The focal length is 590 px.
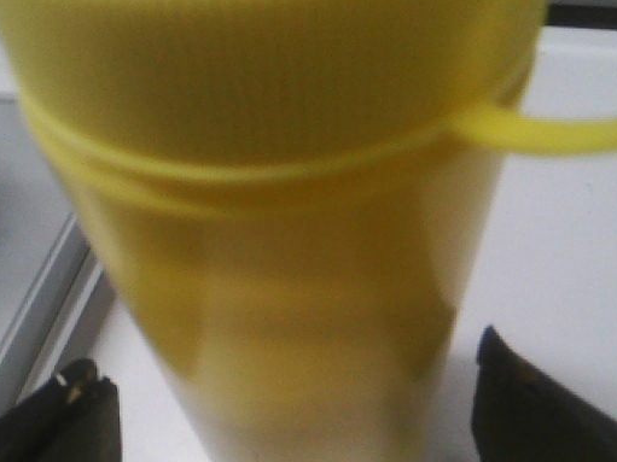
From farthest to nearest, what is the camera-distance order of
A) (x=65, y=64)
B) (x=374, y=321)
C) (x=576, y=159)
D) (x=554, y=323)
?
(x=576, y=159)
(x=554, y=323)
(x=374, y=321)
(x=65, y=64)

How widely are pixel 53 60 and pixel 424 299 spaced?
6.2cm

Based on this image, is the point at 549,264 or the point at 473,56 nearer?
the point at 473,56

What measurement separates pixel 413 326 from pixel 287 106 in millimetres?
50

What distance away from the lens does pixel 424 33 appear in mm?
65

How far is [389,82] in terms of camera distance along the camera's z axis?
0.065m

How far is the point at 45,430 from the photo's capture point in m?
0.085

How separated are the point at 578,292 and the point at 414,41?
0.175 m

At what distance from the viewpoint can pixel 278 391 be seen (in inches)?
3.69

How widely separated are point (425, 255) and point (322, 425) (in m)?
0.039

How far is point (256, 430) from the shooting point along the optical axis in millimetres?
106

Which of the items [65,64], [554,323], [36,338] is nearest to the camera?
[65,64]

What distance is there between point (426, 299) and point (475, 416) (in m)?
0.036

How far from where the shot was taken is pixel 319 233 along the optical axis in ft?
0.229

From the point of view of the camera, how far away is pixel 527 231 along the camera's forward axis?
231 millimetres

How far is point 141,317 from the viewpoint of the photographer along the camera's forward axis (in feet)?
0.297

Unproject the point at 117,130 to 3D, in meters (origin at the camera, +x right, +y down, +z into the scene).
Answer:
(-0.021, -0.011, 0.063)

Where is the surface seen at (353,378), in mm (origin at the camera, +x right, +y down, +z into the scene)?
(7, 24, 96)

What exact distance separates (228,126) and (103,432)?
0.235 ft

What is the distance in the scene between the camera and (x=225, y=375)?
92 millimetres

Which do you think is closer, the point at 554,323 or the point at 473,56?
the point at 473,56

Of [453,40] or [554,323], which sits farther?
[554,323]

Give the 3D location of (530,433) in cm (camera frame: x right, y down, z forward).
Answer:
(3.4, 3.1, 9.3)
